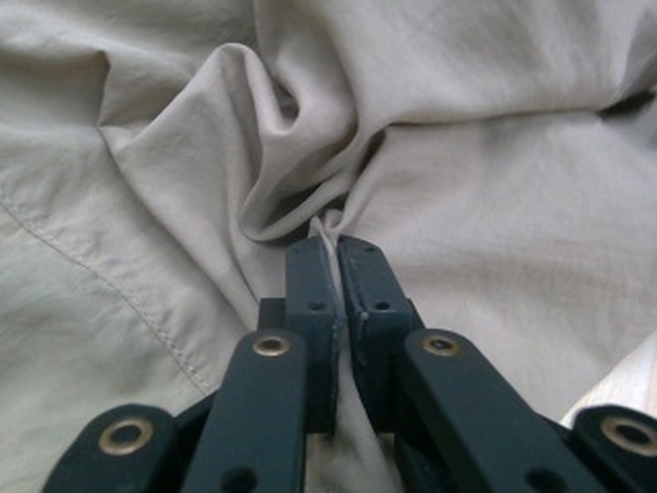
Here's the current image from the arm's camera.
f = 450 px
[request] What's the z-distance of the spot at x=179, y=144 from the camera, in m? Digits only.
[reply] 0.120
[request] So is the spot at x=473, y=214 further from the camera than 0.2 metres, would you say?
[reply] Nope
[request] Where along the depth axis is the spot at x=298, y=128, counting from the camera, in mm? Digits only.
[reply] 110
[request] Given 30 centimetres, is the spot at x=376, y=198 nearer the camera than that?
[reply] Yep
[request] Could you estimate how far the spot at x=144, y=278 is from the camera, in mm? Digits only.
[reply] 108
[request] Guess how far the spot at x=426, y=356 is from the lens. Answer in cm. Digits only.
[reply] 7.0
